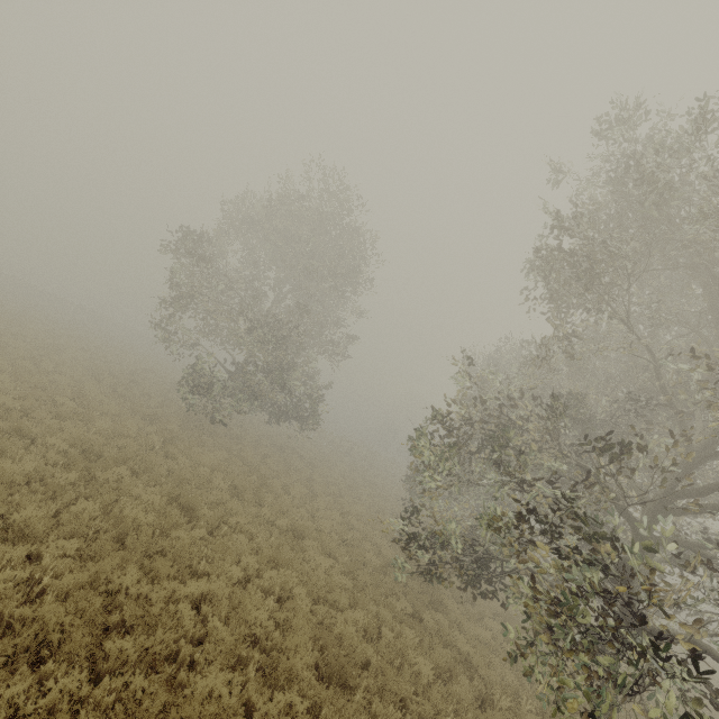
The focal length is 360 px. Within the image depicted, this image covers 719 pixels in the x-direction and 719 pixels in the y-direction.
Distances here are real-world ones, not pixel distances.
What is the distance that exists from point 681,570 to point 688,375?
5226mm

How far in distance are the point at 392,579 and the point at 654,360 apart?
10.3m

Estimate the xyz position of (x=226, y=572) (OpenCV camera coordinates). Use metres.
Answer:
(-2.98, 4.77, 8.05)

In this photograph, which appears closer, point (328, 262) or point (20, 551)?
point (20, 551)

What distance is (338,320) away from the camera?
25.5 metres

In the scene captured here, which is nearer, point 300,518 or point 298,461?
point 300,518

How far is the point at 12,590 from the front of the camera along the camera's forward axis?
5.23m

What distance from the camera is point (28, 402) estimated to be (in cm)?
1142

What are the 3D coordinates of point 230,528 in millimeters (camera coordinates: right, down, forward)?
(-3774, 4960, 10547)

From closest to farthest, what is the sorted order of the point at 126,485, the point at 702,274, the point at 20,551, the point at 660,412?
the point at 20,551, the point at 126,485, the point at 702,274, the point at 660,412

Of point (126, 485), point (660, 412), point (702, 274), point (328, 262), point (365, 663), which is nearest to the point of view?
point (365, 663)

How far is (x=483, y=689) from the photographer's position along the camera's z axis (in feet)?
27.6

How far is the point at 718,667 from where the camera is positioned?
2261 cm

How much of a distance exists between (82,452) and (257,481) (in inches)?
257

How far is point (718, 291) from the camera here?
9305 mm

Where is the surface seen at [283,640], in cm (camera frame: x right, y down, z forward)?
(-151, 559, 714)

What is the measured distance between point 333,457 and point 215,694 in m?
26.3

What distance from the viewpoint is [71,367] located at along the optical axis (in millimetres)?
18469

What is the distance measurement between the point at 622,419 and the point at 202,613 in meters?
13.1

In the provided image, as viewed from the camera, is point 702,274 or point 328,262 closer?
point 702,274

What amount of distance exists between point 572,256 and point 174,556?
1217 centimetres
